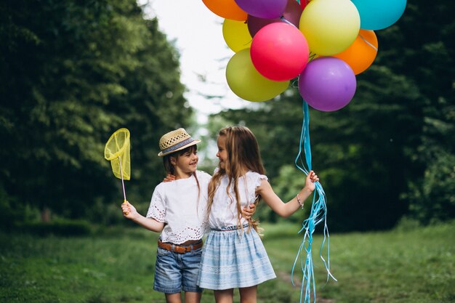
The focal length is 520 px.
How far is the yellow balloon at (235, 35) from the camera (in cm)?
474.2
